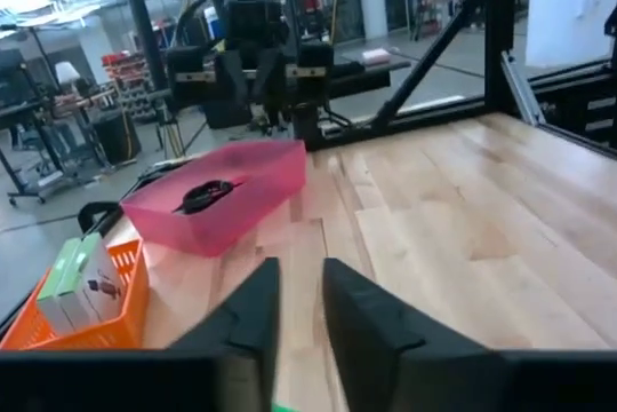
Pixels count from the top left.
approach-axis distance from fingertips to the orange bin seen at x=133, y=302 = 7.8 inches
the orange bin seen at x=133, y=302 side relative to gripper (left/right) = left
